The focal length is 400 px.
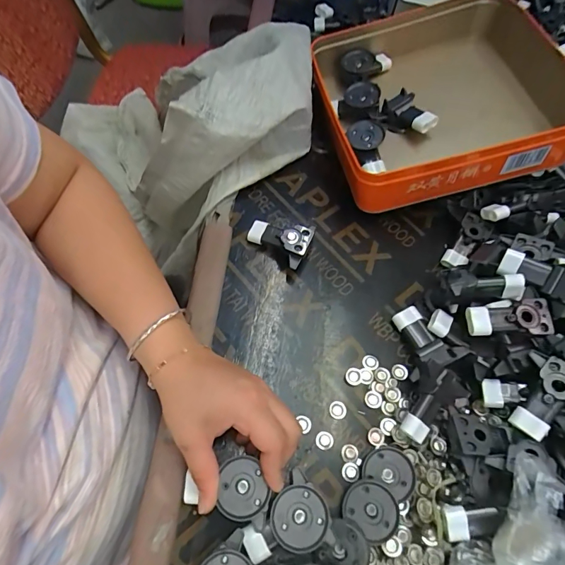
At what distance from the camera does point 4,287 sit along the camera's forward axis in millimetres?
245

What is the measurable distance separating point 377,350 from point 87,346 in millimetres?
262

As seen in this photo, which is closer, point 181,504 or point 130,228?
point 181,504

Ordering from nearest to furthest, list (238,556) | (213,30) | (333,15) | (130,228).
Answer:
(238,556) < (130,228) < (333,15) < (213,30)

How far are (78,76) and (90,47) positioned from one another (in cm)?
56.0

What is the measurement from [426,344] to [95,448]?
29.4 cm

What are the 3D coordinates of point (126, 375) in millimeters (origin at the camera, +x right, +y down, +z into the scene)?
(-133, 79, 339)

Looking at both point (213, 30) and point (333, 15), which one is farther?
point (213, 30)

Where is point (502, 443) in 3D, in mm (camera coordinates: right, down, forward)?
(183, 134, 335)

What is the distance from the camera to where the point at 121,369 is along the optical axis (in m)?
0.338

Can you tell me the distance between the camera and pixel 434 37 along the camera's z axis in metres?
0.531

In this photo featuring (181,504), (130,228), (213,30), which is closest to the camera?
(181,504)

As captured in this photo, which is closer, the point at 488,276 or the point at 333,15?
the point at 488,276

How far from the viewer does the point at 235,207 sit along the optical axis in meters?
0.446

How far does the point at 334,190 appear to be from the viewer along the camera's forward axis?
18.45 inches

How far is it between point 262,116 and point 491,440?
0.373 meters

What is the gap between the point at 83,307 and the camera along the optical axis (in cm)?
36.1

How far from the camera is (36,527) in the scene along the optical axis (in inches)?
10.08

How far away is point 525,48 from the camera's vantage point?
0.447 metres

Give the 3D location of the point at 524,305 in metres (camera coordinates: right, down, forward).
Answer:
(0.213, 0.020, 0.355)

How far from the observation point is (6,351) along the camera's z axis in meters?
0.239

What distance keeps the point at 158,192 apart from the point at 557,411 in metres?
0.460

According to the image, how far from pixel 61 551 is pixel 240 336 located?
0.682 feet
